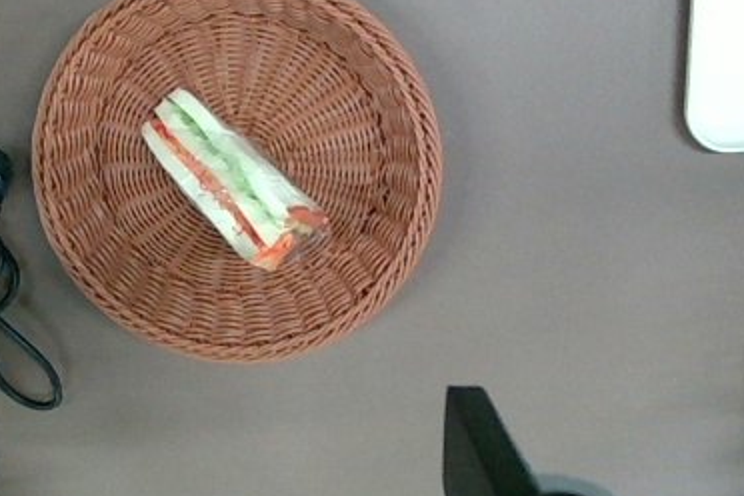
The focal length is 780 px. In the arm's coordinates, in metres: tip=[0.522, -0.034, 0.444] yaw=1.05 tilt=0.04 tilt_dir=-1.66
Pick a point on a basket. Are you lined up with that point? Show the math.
Basket: at (291, 63)
Going straight down, the gripper lands at: (283, 114)
Gap right in the picture ~ 0.006 m
Gap up in the picture ~ 0.038 m
Picture right, in the arm's axes = (cos(yaw), sin(yaw)) = (cos(1.05), sin(1.05)) = (0.498, 0.867)
Picture up, in the arm's axes = (-sin(yaw), cos(yaw)) = (-0.867, 0.498)
Move = gap right * picture right + gap up * picture up = 0.006 * (0.498, 0.867) + 0.038 * (-0.867, 0.498) = (-0.030, 0.024) m
Target = tip + move = (0.522, -0.034) + (-0.030, 0.024) = (0.492, -0.010) m
Distance to move = sqrt((-0.030)**2 + 0.024**2) = 0.038 m
Lined up (within 0.02 m)? 0.038 >= 0.02, so no
